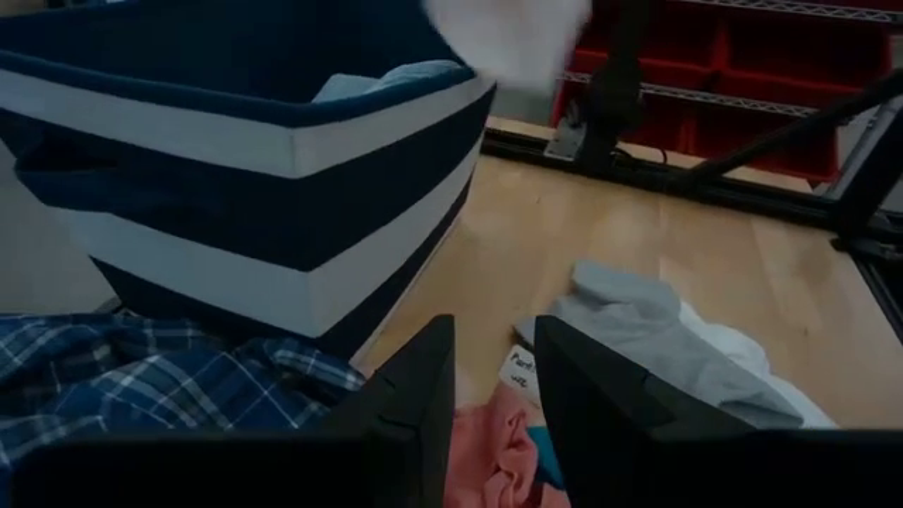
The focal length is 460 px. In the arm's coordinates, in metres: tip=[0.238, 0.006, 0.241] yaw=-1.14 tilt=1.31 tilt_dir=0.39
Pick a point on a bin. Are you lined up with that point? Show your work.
Bin: at (241, 185)
Going straight down, the gripper lands: below the picture
Gap right in the picture ≈ -0.114 m
Gap up in the picture ≈ 0.133 m
Picture right, in the arm's axes = (cos(yaw), sin(yaw)) = (cos(-1.14), sin(-1.14)) = (0.418, -0.909)
Picture up, in the arm's axes = (-sin(yaw), cos(yaw)) = (0.909, 0.418)
Move = gap right * picture right + gap up * picture up = -0.114 * (0.418, -0.909) + 0.133 * (0.909, 0.418) = (0.073, 0.159) m
Goal = tip + move = (0.238, 0.006) + (0.073, 0.159) = (0.311, 0.165) m
Length of the move = sqrt(0.073^2 + 0.159^2) = 0.175 m
Lined up (within 0.02 m)? 0.175 >= 0.02, so no
